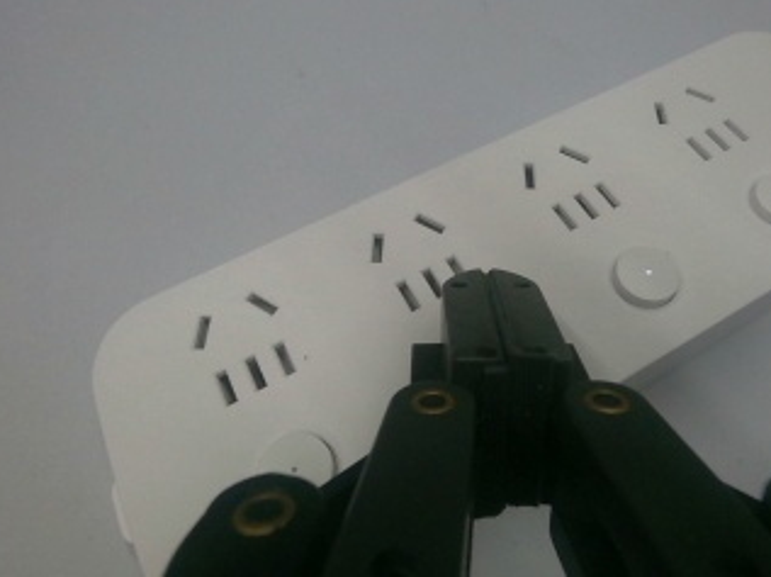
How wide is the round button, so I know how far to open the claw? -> I'd say 0.015m.
